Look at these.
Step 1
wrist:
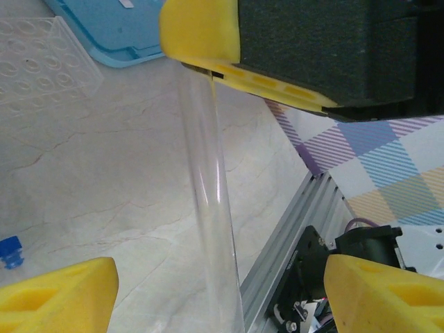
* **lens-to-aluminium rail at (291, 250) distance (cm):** 42.8
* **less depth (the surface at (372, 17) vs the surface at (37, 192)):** surface at (372, 17)
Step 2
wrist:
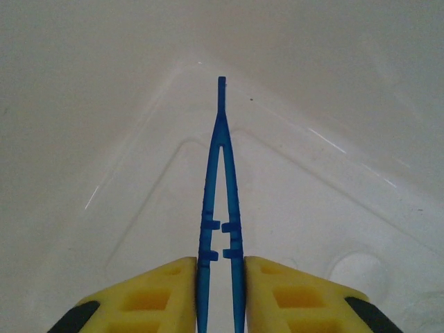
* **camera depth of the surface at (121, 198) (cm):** 15.6
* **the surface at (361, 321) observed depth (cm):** 5.4
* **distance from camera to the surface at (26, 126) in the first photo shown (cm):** 23.8
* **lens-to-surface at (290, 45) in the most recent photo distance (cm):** 15.9
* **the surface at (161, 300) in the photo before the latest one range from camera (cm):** 25.7
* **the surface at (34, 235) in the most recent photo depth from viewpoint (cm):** 16.0
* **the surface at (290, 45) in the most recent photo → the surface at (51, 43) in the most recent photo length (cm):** 13.9
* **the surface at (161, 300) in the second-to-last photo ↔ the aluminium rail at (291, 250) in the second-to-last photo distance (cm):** 24.0
